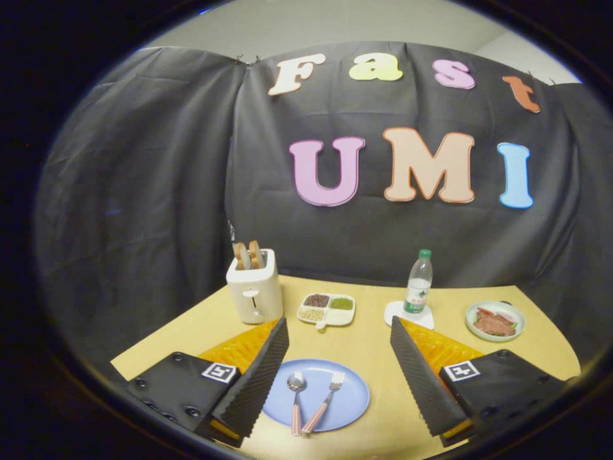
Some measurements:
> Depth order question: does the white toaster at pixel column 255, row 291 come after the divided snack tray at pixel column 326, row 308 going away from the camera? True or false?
False.
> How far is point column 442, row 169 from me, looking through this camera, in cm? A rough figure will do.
58
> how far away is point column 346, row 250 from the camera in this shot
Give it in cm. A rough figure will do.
80
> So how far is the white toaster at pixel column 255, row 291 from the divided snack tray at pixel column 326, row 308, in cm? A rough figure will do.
22
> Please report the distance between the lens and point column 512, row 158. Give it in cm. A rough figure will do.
43
